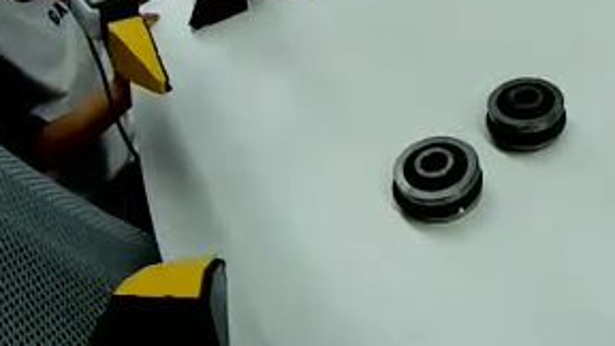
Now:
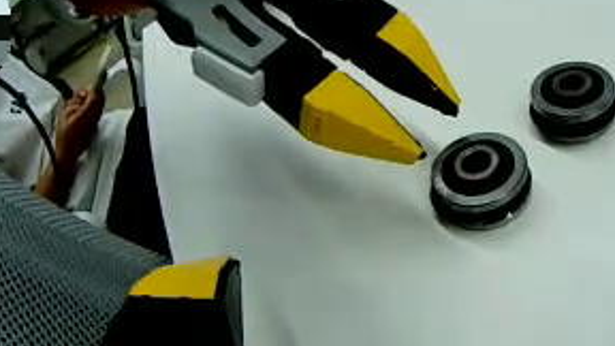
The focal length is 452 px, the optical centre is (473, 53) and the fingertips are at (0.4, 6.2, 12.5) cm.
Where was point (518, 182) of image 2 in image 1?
[470, 181]
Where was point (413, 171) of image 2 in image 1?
[376, 167]
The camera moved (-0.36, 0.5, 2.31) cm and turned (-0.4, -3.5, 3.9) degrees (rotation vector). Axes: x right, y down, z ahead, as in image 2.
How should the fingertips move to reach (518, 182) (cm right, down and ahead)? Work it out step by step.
Match in image 1: (470, 181)
Lens distortion: too large to triangulate
Estimated depth ≈ 17.4 cm
Right of the camera ≈ 1.8 cm
Down from the camera ≈ 5.1 cm
Offset = (right, down, depth) − fingertips = (1.8, 5.1, 17.4) − (0.4, 6.2, 12.5) = (1.4, -1.1, 4.9) cm
Between the fingers? no
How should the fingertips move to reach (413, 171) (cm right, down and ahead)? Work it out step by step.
Match in image 1: (376, 167)
Lens distortion: small
With the camera's turn undone = (376, 167) rotated by (0.4, 3.5, -3.9) degrees = (412, 168)
Parallax in y = 168 − 171 = -3 px, too small to triangulate
Estimated depth ≈ 21.3 cm
Right of the camera ≈ -2.9 cm
Down from the camera ≈ 5.8 cm
Offset = (right, down, depth) − fingertips = (-2.9, 5.8, 21.3) − (0.4, 6.2, 12.5) = (-3.3, -0.4, 8.8) cm
Between the fingers? no
